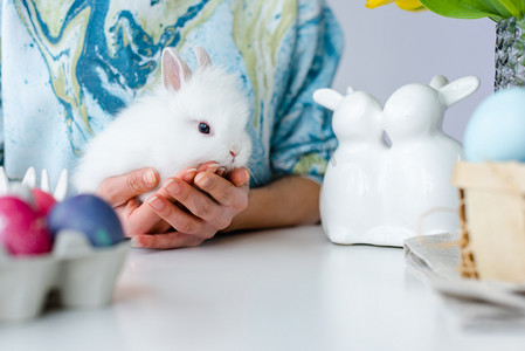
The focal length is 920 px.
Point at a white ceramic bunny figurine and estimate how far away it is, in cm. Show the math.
Position in the image: (394, 172)
Edges: (358, 242), (436, 76)
Size in pixels = sqrt((436 - 358)^2 + (242 - 76)^2) = 183 px
True size: about 17.0 cm
Depth = focal length * true size / size in pixels = 920 * 17.0 / 183 = 85.5 cm
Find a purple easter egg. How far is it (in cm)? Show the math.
Position in the image: (87, 219)
Edges: (52, 208), (123, 232)
Size in pixels = sqrt((123 - 52)^2 + (232 - 208)^2) = 75 px
True size: about 5.0 cm
Depth = focal length * true size / size in pixels = 920 * 5.0 / 75 = 61.3 cm
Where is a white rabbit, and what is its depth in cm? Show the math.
Position in the image: (173, 126)
Edges: (73, 176), (241, 94)
Size in pixels = sqrt((241 - 73)^2 + (176 - 94)^2) = 187 px
True size: about 17.2 cm
Depth = focal length * true size / size in pixels = 920 * 17.2 / 187 = 84.6 cm
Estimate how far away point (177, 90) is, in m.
0.859
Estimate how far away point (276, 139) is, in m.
1.126
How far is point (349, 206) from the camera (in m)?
0.870
